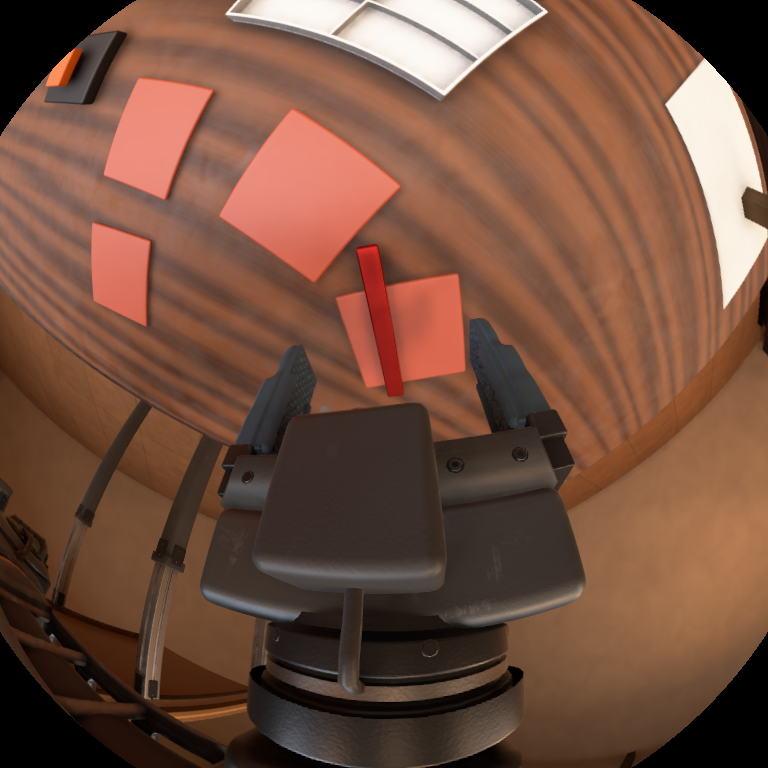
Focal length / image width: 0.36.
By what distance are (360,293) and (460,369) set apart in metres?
0.130

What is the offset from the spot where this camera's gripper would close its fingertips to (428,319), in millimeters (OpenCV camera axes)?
(38, -40, 87)

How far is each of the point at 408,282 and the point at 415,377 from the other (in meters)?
0.104

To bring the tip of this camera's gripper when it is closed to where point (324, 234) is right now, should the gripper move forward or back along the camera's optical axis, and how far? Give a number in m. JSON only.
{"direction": "forward", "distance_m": 0.035}

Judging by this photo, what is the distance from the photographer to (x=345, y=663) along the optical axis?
0.086 ft

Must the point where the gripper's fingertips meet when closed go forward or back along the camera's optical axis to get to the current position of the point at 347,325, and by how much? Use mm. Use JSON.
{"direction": "forward", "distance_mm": 91}

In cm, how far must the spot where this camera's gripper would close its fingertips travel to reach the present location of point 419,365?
12.6

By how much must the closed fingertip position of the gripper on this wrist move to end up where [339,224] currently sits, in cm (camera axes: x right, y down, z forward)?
(-3.7, -10.5, 3.0)

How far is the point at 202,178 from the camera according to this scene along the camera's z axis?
0.151 meters

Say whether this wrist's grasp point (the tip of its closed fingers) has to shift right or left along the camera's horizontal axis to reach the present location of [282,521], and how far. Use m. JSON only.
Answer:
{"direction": "left", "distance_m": 0.019}

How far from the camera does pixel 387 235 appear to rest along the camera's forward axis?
0.199m

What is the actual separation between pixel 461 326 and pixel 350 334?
10.5 centimetres

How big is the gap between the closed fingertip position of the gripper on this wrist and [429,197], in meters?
0.131

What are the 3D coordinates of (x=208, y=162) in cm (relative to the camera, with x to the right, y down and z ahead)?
(-14.6, -18.4, 14.3)

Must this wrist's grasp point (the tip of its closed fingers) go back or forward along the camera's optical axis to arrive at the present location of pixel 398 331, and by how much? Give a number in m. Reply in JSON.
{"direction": "forward", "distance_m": 0.095}

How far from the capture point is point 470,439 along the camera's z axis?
7.2 cm

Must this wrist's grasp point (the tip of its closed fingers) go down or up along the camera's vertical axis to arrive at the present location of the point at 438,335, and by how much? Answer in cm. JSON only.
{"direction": "up", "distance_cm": 2.7}

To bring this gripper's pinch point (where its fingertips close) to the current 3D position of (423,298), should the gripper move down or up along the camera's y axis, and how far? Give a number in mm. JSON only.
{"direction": "up", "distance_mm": 55}

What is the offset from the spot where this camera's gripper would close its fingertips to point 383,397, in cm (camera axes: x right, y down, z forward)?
(-0.3, 3.4, 15.9)

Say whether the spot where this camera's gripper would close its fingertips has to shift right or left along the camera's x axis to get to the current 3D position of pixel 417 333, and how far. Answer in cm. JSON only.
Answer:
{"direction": "right", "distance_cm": 2.9}
